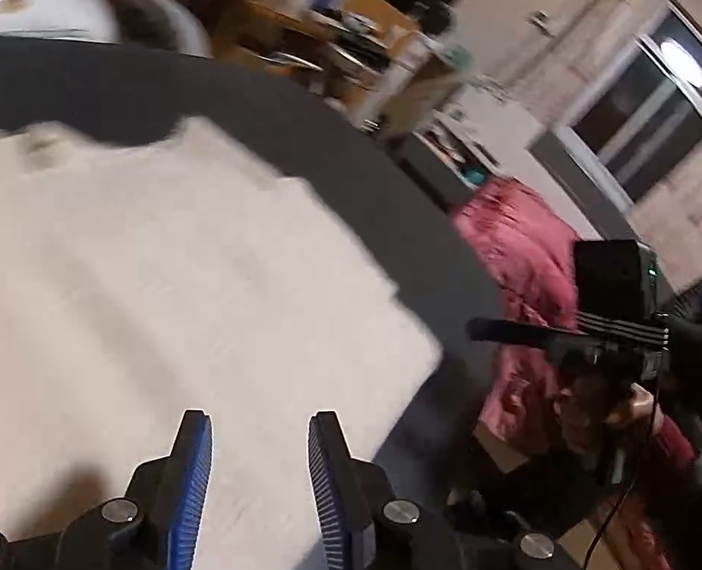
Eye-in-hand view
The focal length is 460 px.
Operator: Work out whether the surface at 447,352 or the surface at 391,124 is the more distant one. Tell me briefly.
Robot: The surface at 391,124, by depth.
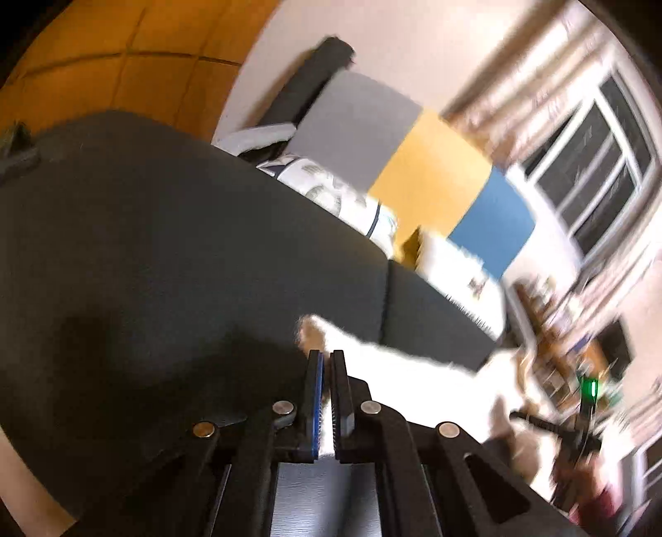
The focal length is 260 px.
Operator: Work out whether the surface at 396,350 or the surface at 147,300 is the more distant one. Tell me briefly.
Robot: The surface at 396,350, by depth.
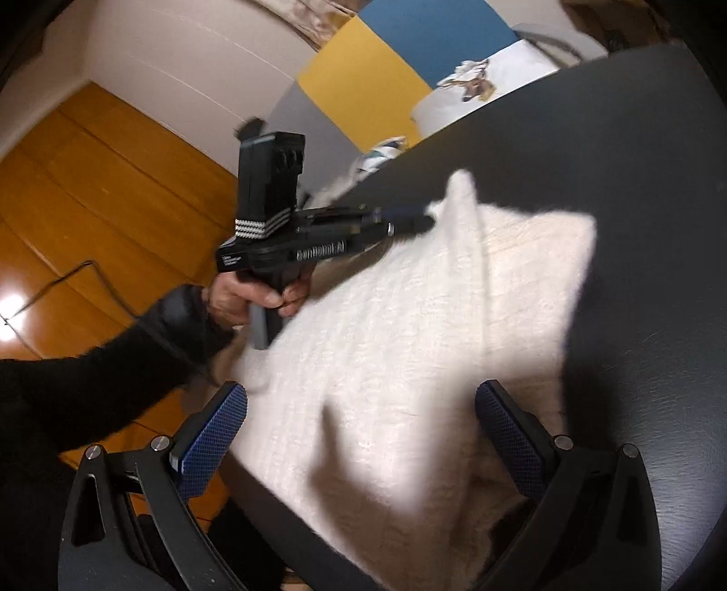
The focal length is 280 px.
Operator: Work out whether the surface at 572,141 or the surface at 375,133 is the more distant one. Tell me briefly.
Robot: The surface at 375,133, by depth.
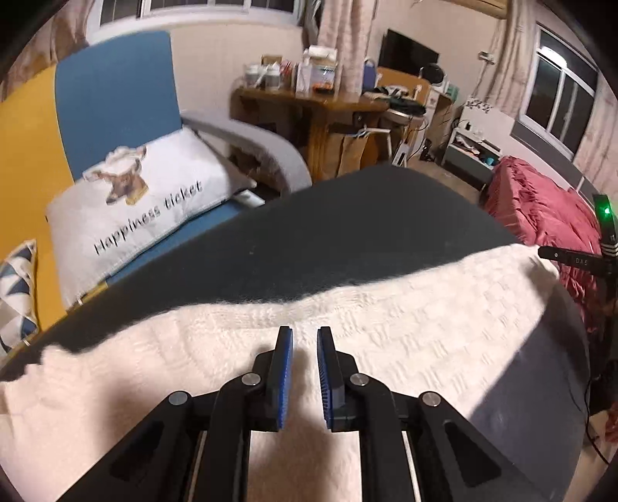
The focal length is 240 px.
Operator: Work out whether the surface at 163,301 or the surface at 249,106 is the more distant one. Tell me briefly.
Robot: The surface at 249,106, by depth.
